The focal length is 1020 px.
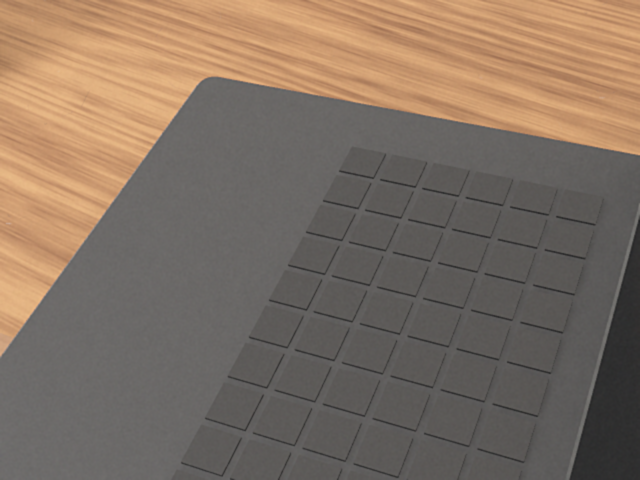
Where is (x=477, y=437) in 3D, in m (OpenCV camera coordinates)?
(0.054, 0.068, 0.350)

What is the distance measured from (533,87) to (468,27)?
0.191 feet

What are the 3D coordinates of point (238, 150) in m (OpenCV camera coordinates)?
(-0.037, -0.041, 0.462)

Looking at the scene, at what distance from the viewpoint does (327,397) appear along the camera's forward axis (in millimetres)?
366

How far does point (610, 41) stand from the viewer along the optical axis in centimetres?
51.1

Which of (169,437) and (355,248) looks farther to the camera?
(355,248)

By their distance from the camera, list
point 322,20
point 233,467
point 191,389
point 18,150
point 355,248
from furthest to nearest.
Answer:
point 322,20, point 18,150, point 355,248, point 191,389, point 233,467

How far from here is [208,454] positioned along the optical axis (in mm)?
355

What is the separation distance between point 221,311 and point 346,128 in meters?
0.114

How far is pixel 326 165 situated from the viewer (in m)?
0.449

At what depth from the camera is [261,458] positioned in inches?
13.85

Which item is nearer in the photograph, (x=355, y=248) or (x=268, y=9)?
(x=355, y=248)

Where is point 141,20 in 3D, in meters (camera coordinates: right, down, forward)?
(-0.098, -0.121, 0.562)

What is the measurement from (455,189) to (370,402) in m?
0.111

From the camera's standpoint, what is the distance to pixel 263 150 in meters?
0.460

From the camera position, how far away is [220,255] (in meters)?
0.419

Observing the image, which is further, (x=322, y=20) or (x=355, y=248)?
(x=322, y=20)

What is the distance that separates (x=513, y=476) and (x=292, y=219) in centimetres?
14.7

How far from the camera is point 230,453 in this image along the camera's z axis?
0.354 metres

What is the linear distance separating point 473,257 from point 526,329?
40mm

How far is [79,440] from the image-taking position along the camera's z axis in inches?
14.37

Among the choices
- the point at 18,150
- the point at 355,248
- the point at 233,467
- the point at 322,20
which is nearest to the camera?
the point at 233,467

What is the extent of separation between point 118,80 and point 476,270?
0.230 metres
